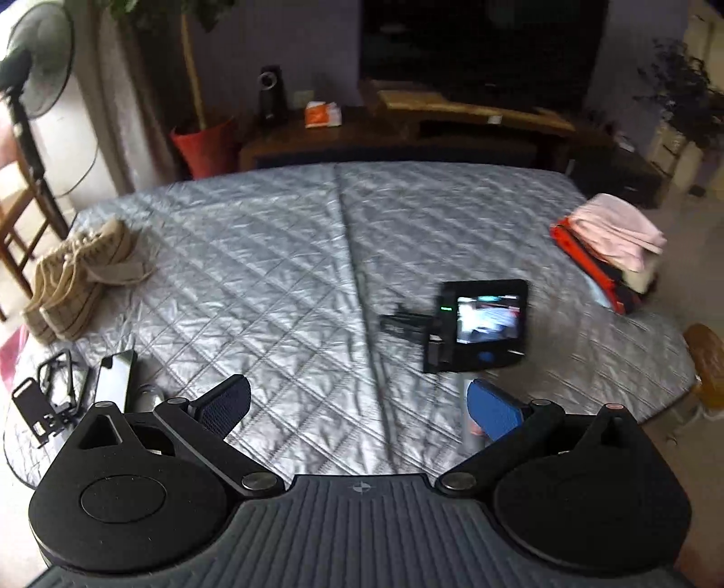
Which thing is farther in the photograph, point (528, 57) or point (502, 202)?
point (528, 57)

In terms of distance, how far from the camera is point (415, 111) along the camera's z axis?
104.1 cm

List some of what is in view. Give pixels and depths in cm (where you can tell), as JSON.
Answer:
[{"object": "round stool", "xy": [706, 362]}, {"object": "grey quilted bed cover", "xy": [272, 272], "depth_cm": 52.6}, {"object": "TV bench", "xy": [453, 122], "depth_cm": 115.7}, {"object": "beige sneakers", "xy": [77, 276], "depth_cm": 42.8}, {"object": "lit screen", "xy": [480, 324], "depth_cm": 30.8}, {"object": "phone", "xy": [113, 380], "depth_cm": 37.8}]

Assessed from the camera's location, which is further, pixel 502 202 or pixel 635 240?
pixel 502 202

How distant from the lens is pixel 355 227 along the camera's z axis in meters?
0.596

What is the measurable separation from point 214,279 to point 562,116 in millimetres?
1592

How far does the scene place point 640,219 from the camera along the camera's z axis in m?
0.449

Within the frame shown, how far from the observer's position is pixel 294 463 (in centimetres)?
34.6

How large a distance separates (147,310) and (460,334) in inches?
18.37

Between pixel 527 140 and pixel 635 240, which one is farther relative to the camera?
pixel 527 140

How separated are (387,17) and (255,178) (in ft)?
2.646

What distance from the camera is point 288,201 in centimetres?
64.3

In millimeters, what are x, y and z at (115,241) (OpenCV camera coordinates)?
(-472, -119, 519)

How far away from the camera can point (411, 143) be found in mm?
1116

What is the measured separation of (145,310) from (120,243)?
0.184 metres

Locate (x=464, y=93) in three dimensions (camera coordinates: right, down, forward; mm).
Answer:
(420, -852, 1137)

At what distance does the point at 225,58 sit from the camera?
109.0cm

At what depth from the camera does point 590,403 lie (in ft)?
1.271
